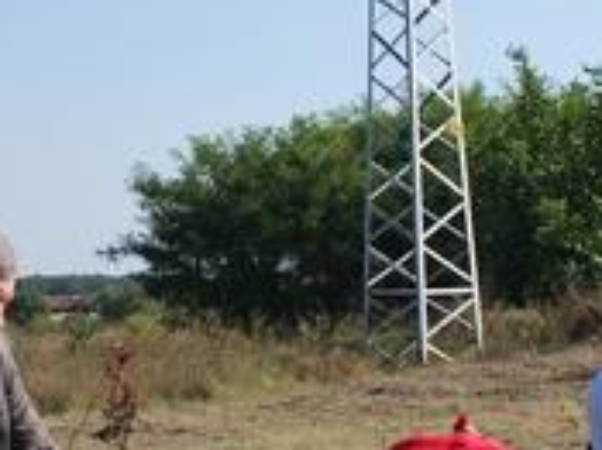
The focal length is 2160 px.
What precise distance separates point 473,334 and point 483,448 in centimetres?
2618

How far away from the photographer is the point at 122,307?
3910cm

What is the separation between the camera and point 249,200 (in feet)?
127

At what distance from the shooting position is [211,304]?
39.4 m

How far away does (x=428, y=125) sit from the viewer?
34.3 metres

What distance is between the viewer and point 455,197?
34.2 meters

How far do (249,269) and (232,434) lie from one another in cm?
2132

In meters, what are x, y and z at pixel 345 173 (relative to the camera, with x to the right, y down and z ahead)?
(0.78, -0.92, 38.65)

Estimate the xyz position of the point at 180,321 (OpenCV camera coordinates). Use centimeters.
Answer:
(-190, 152, 3397)

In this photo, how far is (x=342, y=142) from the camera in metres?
39.5

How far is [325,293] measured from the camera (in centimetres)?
3835

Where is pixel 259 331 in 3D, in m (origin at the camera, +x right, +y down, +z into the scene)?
(-0.59, 1.52, 30.70)

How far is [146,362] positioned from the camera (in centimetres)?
2355

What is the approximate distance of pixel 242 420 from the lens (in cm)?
1934

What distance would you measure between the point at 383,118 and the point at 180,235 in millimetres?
5619

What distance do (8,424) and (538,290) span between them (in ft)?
98.1
